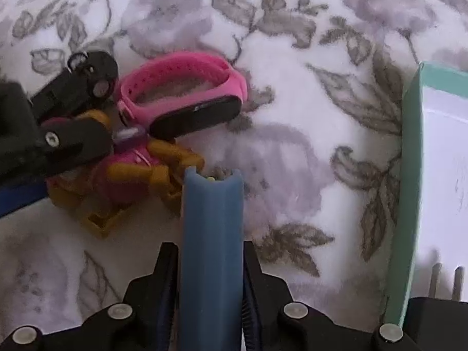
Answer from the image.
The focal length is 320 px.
What would you say the width of the pink wristband watch is? I need it in centimetres.
Answer:
about 6.1 centimetres
In this picture, how far from the camera is the pink wristband watch? I need it in centimetres.
Answer:
about 14.0 centimetres
